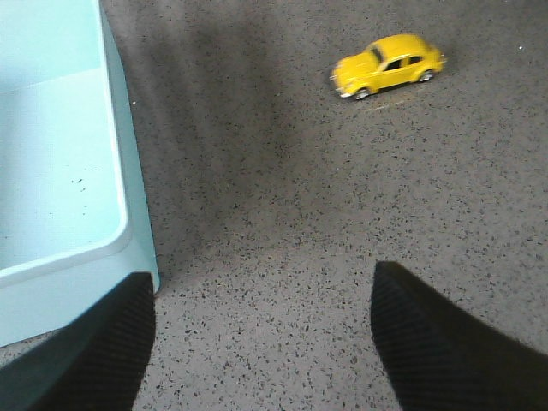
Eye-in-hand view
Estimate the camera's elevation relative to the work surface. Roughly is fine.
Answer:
31 cm.
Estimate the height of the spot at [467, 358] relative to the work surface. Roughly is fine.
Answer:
23 cm.
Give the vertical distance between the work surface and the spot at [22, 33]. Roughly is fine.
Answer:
7 cm.
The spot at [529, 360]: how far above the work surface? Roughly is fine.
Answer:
23 cm.
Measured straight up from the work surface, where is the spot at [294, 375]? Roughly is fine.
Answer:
0 cm.
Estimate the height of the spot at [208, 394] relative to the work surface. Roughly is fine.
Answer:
0 cm.
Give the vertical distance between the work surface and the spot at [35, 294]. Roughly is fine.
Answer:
7 cm.
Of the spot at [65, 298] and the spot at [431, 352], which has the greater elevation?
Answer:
The spot at [431, 352].
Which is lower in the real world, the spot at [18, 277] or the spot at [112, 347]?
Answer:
The spot at [18, 277].
